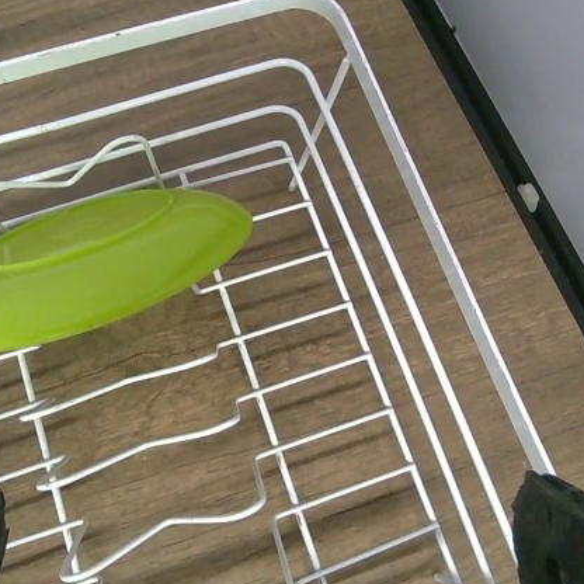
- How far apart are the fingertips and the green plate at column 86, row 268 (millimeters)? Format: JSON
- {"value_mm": 128}
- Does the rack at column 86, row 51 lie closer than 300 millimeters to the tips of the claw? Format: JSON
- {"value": true}
